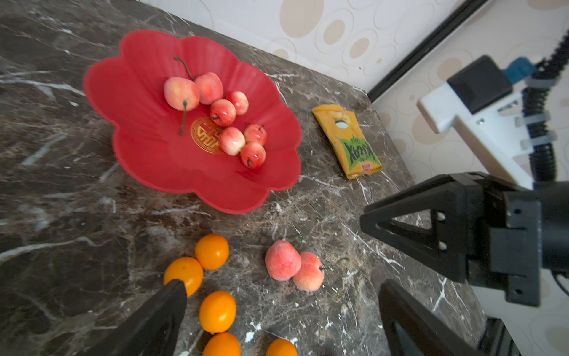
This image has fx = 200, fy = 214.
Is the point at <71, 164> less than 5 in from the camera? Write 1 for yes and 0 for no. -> 0
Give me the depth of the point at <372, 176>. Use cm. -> 49.2 cm
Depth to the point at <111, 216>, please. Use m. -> 0.192 m
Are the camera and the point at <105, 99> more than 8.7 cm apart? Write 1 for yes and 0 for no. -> 1
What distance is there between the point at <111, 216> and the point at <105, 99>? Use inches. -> 4.2 in
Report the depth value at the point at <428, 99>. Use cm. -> 15.5 cm
